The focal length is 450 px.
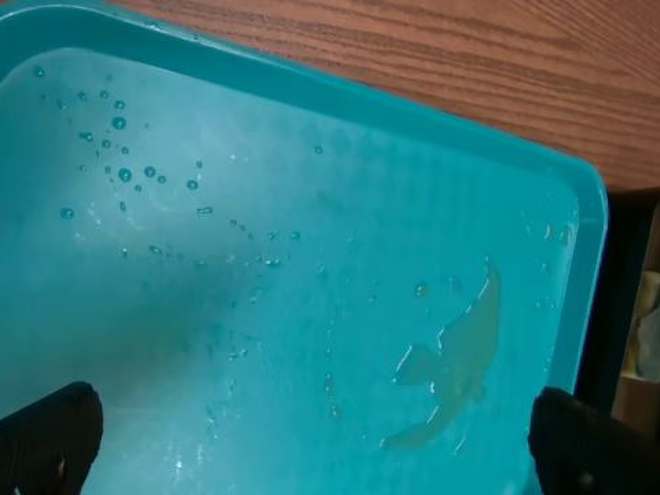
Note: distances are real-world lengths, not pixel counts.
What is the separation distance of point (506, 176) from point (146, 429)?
0.268m

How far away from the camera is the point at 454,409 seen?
1.032 ft

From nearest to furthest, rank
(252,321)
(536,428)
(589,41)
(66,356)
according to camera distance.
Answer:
(536,428), (66,356), (252,321), (589,41)

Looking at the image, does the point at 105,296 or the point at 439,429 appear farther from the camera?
the point at 439,429

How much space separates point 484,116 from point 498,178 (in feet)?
0.138

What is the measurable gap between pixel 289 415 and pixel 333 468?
0.051 metres

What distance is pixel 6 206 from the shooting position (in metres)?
0.171

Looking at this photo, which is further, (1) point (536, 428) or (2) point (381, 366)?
(2) point (381, 366)

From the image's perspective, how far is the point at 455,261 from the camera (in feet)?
0.971

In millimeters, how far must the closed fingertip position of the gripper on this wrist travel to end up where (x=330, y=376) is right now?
168

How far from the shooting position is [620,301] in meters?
0.351

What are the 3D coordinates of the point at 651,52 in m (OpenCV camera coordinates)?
(0.270, -0.164, 0.382)

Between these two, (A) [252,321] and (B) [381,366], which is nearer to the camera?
(A) [252,321]

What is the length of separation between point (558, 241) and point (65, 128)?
334mm

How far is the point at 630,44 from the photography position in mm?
366

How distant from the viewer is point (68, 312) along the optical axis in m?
0.187

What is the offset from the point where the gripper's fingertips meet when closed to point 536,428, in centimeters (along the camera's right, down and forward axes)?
(4.8, 0.4, 0.0)

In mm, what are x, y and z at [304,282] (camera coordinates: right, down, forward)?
(-14, 19, 242)

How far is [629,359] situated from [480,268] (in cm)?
18.8

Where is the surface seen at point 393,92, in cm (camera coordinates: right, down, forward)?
(3.7, -8.9, 25.9)

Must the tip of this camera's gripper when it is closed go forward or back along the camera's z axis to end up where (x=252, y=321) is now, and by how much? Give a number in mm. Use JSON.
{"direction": "forward", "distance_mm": 135}

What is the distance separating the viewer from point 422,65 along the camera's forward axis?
0.267 m

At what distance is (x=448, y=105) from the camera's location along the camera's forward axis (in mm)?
281

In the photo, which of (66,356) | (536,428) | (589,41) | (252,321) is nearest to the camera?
(536,428)

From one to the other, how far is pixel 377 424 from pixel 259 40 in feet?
0.757

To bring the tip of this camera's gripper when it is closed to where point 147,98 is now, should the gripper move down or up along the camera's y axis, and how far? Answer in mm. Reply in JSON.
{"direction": "up", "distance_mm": 99}

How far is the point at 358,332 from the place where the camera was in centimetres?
26.4
